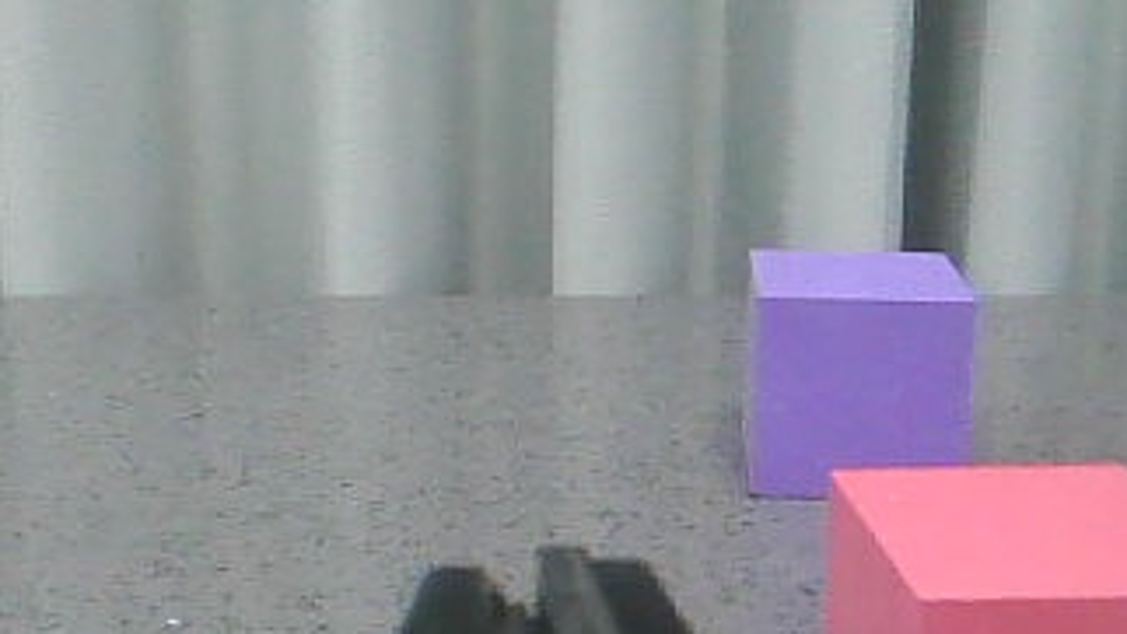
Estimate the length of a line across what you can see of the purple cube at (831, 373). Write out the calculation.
Real size ≈ 6.1 cm
Endpoints: (752, 372), (972, 377)
Apparent size = sqrt((972 - 752)^2 + (377 - 372)^2) = 220 px
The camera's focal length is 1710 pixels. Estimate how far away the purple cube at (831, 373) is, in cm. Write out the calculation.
Distance = focal length * real size / apparent size = 1710 * 6.1 / 220 = 47.4 cm
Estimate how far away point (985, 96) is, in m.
0.714
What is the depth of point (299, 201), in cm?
73.0
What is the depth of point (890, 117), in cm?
70.8
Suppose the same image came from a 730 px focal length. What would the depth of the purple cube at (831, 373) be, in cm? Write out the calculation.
Distance = focal length * real size / apparent size = 730 * 6.1 / 220 = 20.2 cm
